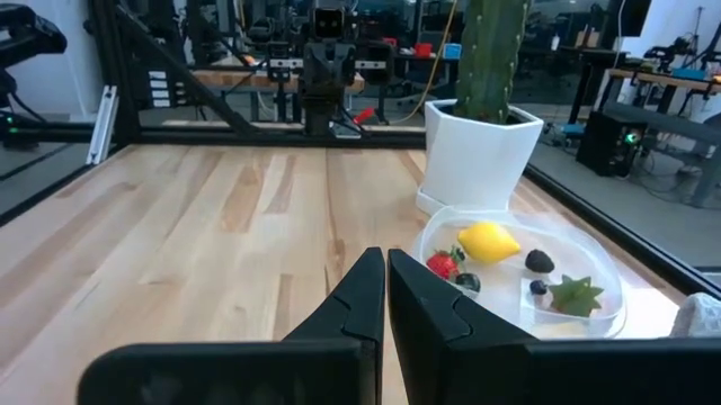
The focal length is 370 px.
What depth would a depth sensor at the camera report for pixel x=401, y=287? (in cm) Format: JSON
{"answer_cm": 8.7}
camera to the berries at x=540, y=260 distance pls
(in cm) Format: JSON
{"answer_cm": 37.6}
Are the camera and pixel x=632, y=89 separated by more than 210cm? Format: JSON
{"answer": true}
Distance of pixel x=59, y=340 from camera < 42cm? Format: JSON
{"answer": true}
What is the distance between the camera and pixel x=365, y=262? (in cm) Format: JSON
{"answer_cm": 9.3}
